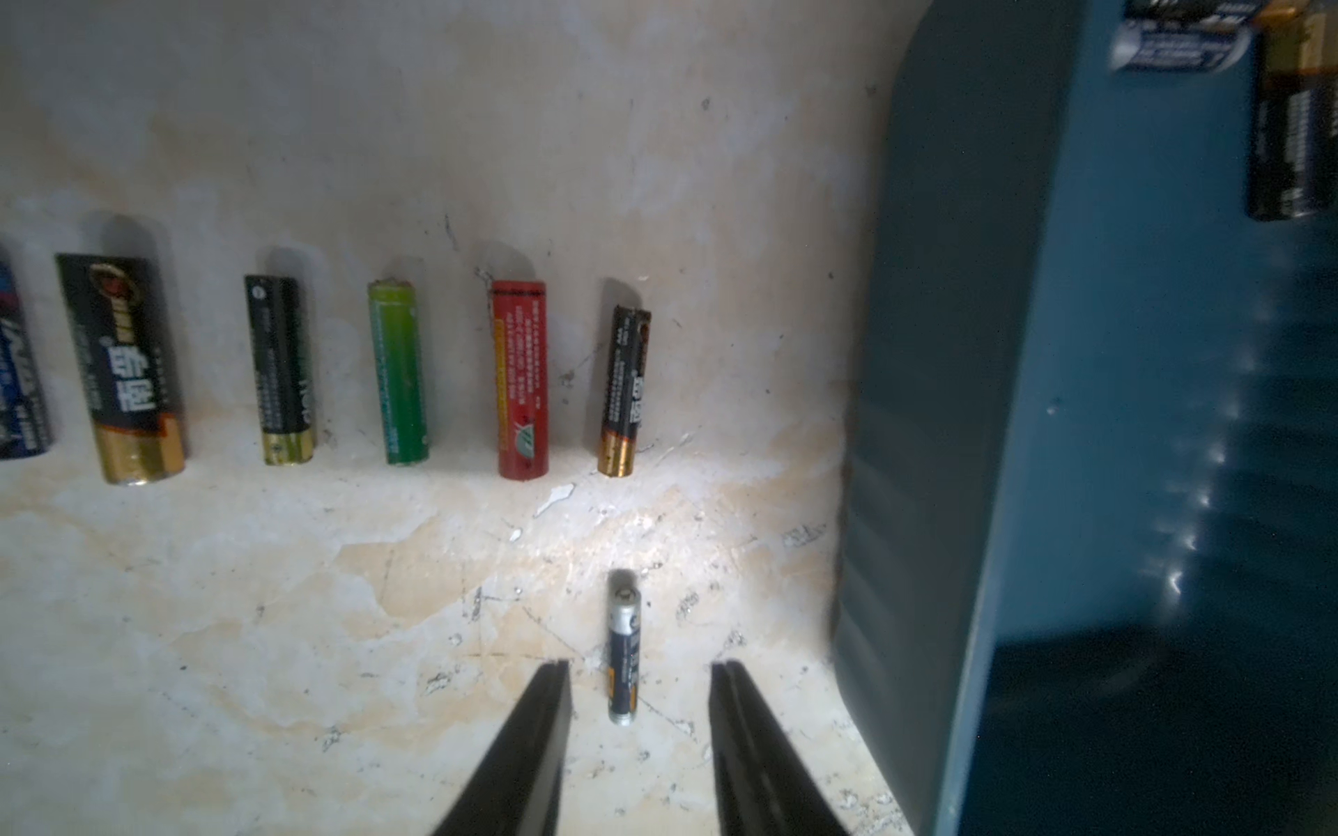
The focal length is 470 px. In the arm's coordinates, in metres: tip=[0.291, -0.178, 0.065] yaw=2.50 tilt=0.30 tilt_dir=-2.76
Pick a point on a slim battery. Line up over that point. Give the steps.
Slim battery: pixel (624, 652)
Spot straight below the gripper: (627, 555)
Error right in the picture ≈ -0.002 m
Error up in the picture ≈ -0.025 m
Picture right, in the arm's axes = (cos(yaw), sin(yaw)) = (cos(2.50), sin(2.50)) = (-0.801, 0.598)
Picture up, in the arm's axes = (-sin(yaw), cos(yaw)) = (-0.598, -0.801)
Move = error right × picture right + error up × picture up = -0.002 × (-0.801, 0.598) + (-0.025) × (-0.598, -0.801) = (0.017, 0.019) m
Target = tip + move = (0.291, -0.178) + (0.017, 0.019) = (0.308, -0.159) m
Length of the move = √(0.017² + 0.019²) = 0.025 m
Lined up already (within 0.02 m)? 0.025 ≥ 0.02, so no
